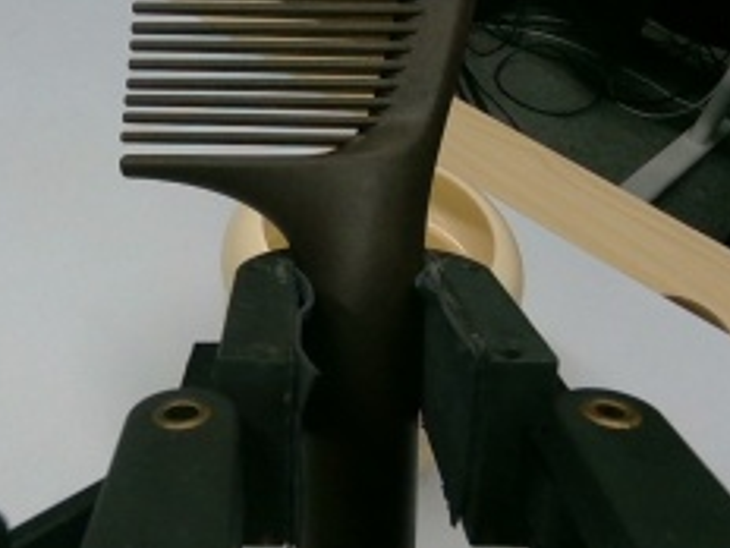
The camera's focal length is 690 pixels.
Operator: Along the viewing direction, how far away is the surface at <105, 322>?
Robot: Approximately 304 millimetres
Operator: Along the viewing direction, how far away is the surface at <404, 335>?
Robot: Approximately 89 millimetres
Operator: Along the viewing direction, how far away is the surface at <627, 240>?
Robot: Approximately 425 millimetres
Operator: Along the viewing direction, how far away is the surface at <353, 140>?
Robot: Approximately 84 millimetres
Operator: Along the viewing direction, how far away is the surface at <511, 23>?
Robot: Approximately 1921 millimetres
